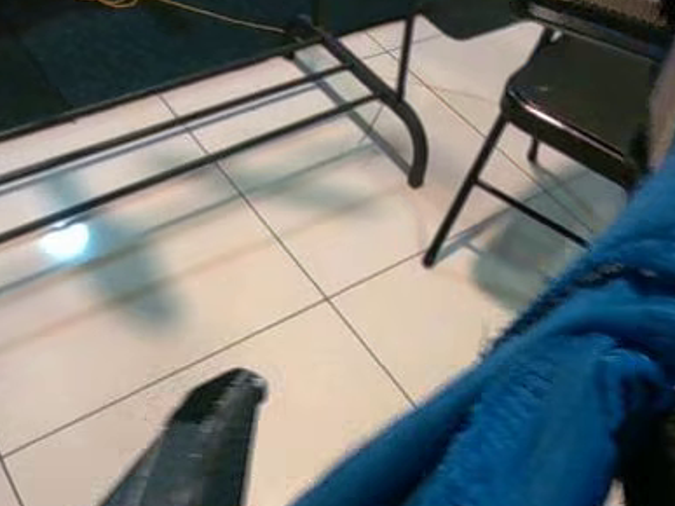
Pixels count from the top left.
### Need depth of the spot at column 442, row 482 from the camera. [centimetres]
It's 7.4 centimetres away.

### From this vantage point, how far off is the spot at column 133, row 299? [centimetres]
About 106.3 centimetres from the camera.

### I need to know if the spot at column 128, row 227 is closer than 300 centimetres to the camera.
Yes.

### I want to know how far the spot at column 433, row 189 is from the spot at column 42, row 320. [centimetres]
That's roughly 69.8 centimetres.

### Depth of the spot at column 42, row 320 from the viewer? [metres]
Estimated at 1.006 metres.

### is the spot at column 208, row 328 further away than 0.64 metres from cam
Yes.

